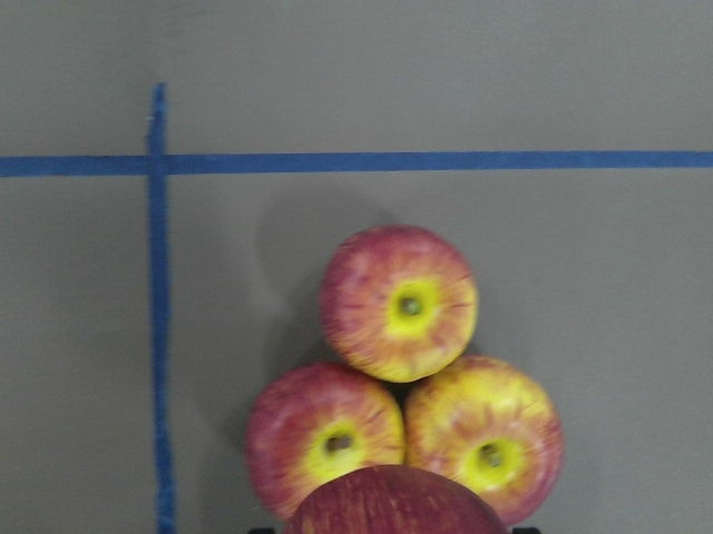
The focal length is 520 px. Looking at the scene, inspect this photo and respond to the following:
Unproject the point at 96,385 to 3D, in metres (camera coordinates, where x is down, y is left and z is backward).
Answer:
(0.056, 0.126, -0.250)

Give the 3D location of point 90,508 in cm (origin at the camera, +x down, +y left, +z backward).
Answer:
(11.7, 13.0, -25.2)

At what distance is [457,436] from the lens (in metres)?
0.214

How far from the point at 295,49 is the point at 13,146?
0.142 metres

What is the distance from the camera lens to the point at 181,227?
0.253 meters

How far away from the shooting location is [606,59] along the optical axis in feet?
0.927

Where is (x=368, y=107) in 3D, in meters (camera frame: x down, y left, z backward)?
(-0.083, -0.006, -0.264)

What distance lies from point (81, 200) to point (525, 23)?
0.243 meters

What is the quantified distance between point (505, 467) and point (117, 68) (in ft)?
0.832

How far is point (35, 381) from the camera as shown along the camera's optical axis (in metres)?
0.248

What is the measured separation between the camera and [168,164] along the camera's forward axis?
0.825 feet

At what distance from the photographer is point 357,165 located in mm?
264

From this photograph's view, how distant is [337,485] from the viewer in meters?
0.134

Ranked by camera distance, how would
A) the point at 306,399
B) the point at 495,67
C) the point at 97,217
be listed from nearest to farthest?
the point at 306,399
the point at 97,217
the point at 495,67

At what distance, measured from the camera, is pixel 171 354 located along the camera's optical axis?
25.4 cm

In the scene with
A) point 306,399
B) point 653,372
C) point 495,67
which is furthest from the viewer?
point 653,372

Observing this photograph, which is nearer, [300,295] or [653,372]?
[300,295]

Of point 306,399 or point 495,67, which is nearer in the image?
point 306,399

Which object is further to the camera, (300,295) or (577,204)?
(577,204)

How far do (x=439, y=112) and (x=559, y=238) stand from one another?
3.71 inches

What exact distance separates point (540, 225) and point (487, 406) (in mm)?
113

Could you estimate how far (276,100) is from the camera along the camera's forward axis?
10.14 inches

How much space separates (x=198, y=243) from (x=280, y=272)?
0.138 feet
